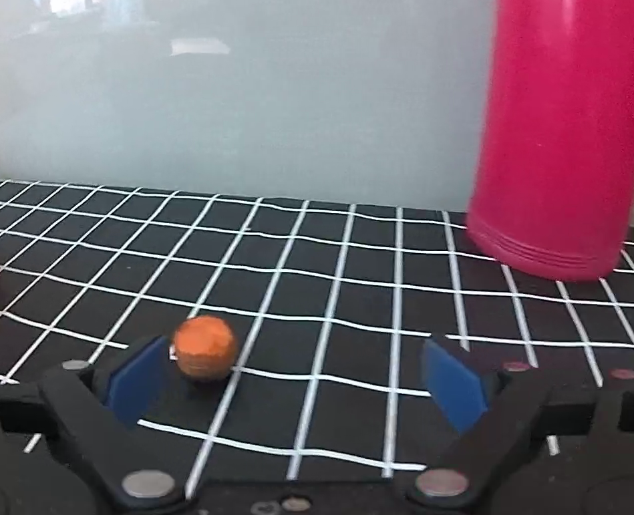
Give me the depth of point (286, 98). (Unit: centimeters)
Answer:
Point (286, 98) sits about 41.5cm away.
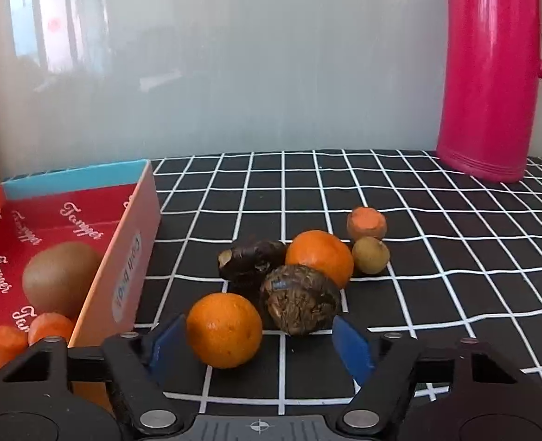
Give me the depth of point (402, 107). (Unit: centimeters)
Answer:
Point (402, 107) sits about 44.6cm away.
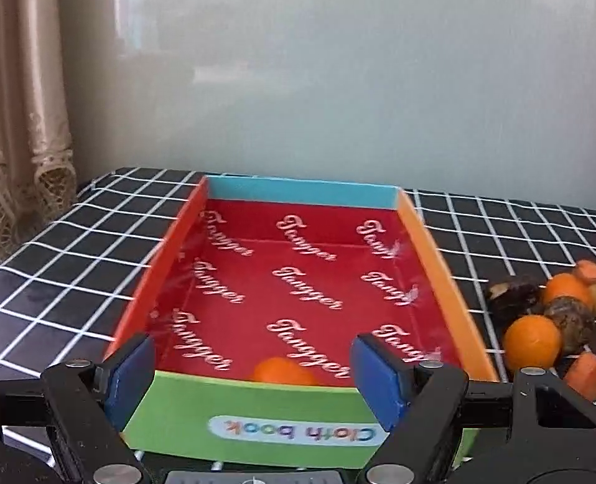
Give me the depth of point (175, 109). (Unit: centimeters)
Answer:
Point (175, 109) sits about 58.7cm away.
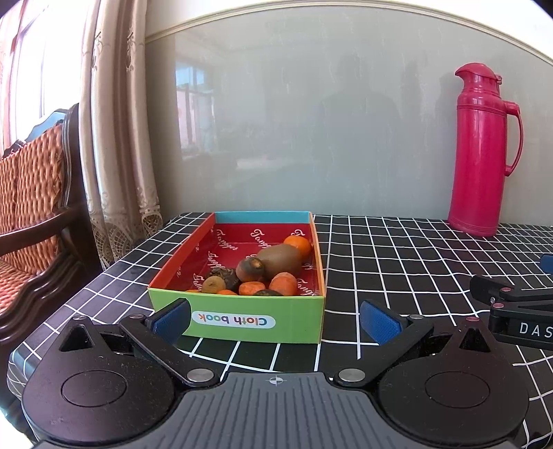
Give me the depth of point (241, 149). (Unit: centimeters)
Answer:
Point (241, 149) sits about 60.8cm away.
